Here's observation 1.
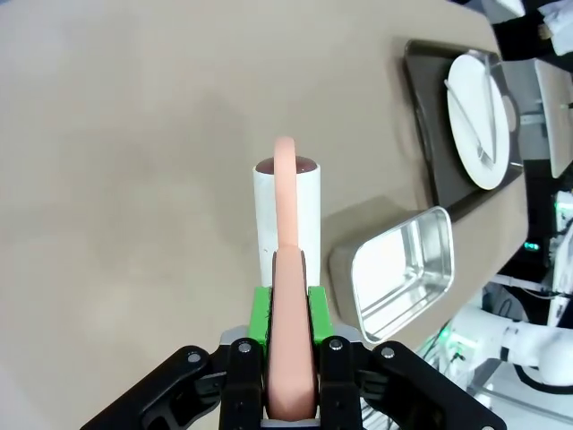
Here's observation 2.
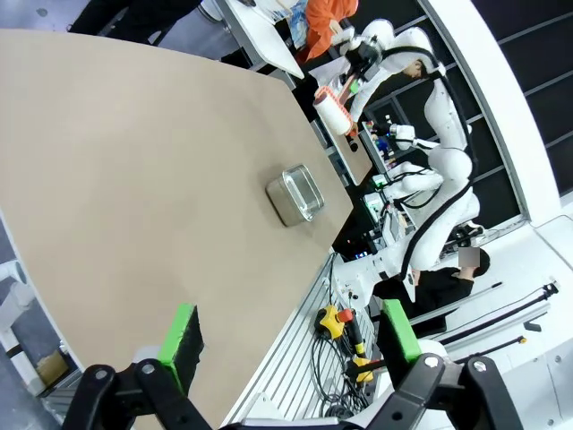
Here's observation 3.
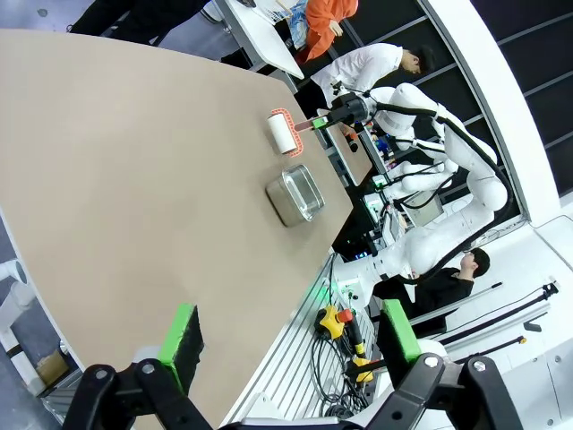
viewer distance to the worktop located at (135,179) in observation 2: 0.404 m.
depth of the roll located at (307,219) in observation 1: 0.191 m.
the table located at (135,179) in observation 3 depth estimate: 0.404 m.
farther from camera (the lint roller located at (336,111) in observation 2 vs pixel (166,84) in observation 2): The lint roller located at (336,111) in observation 2.
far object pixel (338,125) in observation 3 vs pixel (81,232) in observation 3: Pixel (338,125) in observation 3.
